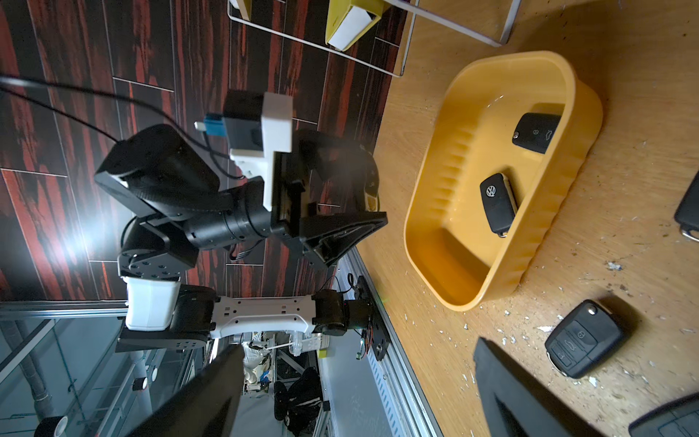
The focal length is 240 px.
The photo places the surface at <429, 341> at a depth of 15.7 inches.
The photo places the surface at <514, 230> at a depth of 8.2 inches.
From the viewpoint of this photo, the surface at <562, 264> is 9.1 inches away.
